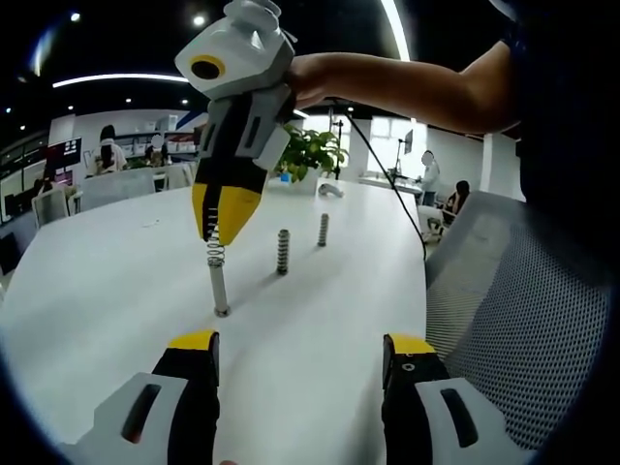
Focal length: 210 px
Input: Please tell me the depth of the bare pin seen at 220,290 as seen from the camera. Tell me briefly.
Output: 17.2 centimetres from the camera.
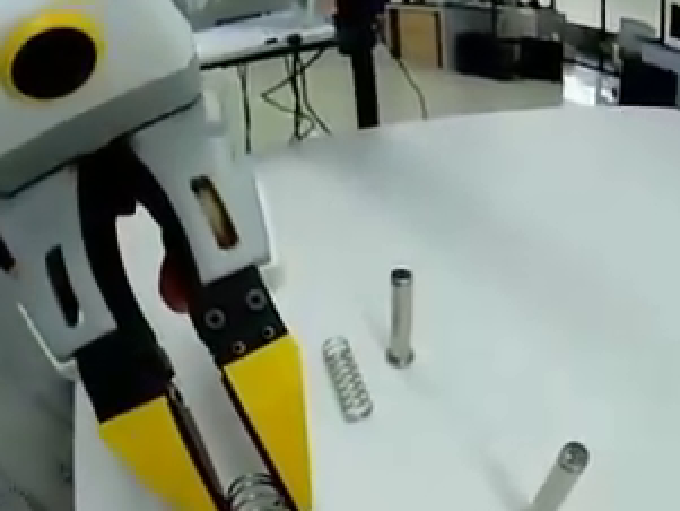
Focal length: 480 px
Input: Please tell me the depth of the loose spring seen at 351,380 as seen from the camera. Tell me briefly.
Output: 25.2 centimetres from the camera.
